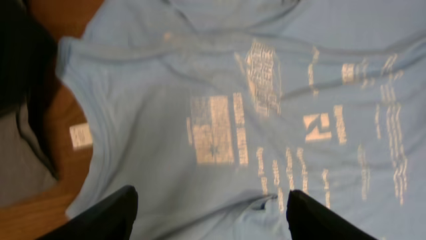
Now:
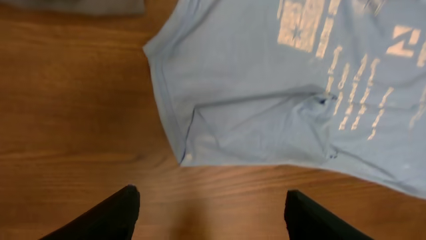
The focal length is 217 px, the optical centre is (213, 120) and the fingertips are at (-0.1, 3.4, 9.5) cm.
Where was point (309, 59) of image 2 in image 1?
[235, 168]
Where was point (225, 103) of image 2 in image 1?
[165, 237]
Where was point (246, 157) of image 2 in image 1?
out of view
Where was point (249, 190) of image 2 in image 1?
out of view
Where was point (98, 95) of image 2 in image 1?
out of view
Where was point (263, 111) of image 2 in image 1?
[206, 232]
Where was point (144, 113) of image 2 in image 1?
out of view
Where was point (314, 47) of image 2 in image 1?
[235, 156]
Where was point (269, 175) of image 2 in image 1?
out of view
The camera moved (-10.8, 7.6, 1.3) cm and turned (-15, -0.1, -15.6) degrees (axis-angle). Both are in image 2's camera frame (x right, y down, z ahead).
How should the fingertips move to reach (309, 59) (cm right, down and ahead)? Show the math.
Match in image 1: (235, 168)
Lens distortion: small
With the camera's turn undone = (235, 168) rotated by (15, 0.1, 15.6) degrees = (229, 115)
Disparity in x = 229 - 309 = -80 px
Pixels from centre = 229 - 213 = 16 px
Depth = (focal length * move right - pixels from centre * move ahead) / disparity = (217 * (-10.8) - 16 * 1.3) / (-80) = (-2343.6 - 20.8) / (-80) = -2364.4 / (-80) = 29.6 cm
Right of the camera: about 13.2 cm
Down from the camera: about -8.4 cm
Offset = (right, down, depth) - fingertips = (13.2, -8.4, 29.6) - (-0.1, 3.4, 9.5) = (13.3, -11.8, 20.1) cm
Between the fingers? no
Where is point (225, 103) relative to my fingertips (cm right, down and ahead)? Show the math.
Match in image 1: (165, 237)
Lens distortion: small
With the camera's turn undone = (165, 237) rotated by (15, 0.1, 15.6) degrees = (150, 157)
Disparity in x = 150 - 225 = -75 px
Pixels from centre = 150 - 213 = -63 px
Depth = (focal length * move right - pixels from centre * move ahead) / disparity = (217 * (-10.8) - (-63) * 1.3) / (-75) = (-2343.6 - (-81.9)) / (-75) = -2261.7 / (-75) = 30.2 cm
Right of the camera = (x - centre x) * depth / focal length = (225 - 213) * 30.2 / 217 = 1.7 cm
Down from the camera = (y - centre y) * depth / focal length = (103 - 120) * 30.2 / 217 = -2.4 cm
Offset = (right, down, depth) - fingertips = (1.7, -2.4, 30.2) - (-0.1, 3.4, 9.5) = (1.8, -5.8, 20.7) cm
Between the fingers? no
